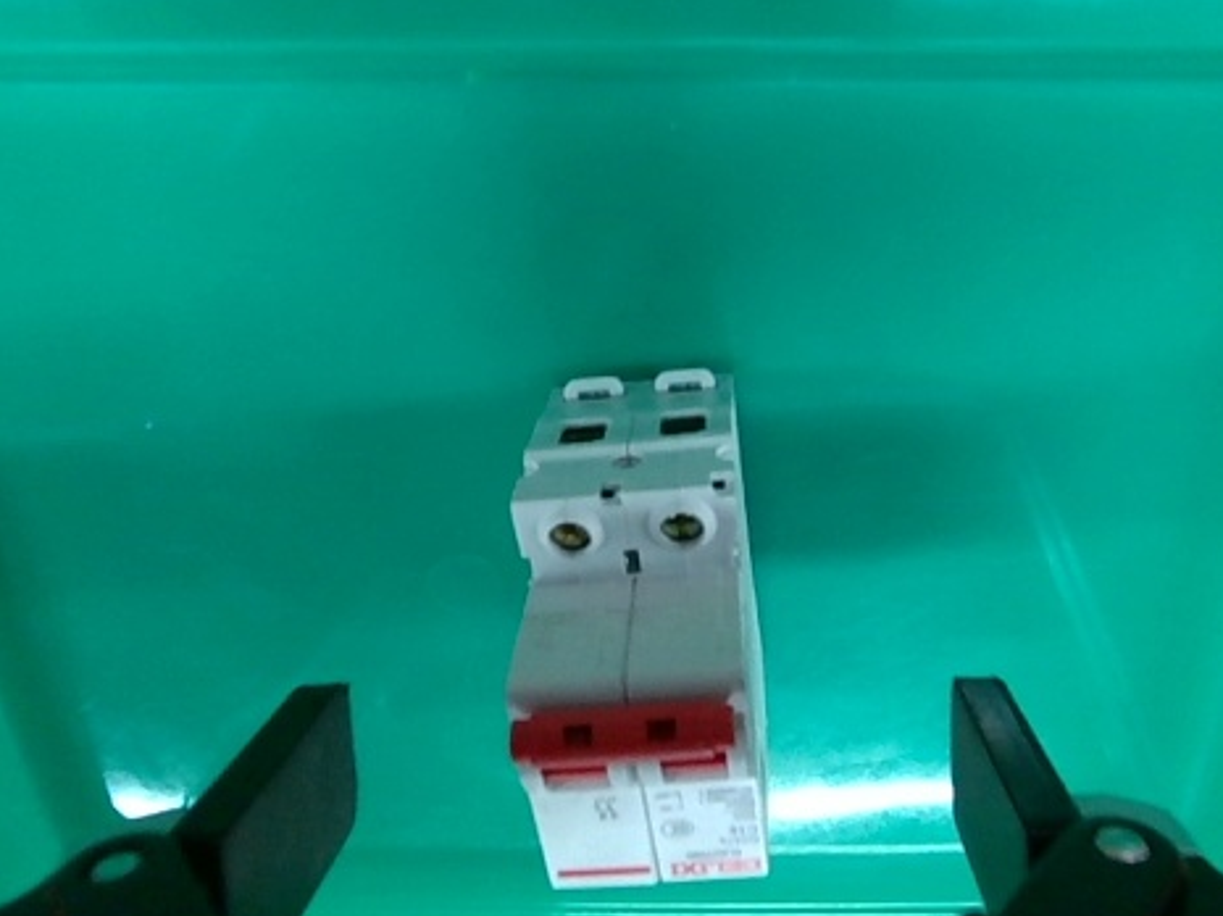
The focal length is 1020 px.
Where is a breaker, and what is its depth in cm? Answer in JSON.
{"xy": [637, 640], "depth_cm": 15.4}
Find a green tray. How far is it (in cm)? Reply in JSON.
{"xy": [1134, 219], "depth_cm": 18.4}
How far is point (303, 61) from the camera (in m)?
0.17
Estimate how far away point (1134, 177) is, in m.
0.18
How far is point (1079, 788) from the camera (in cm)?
24.6
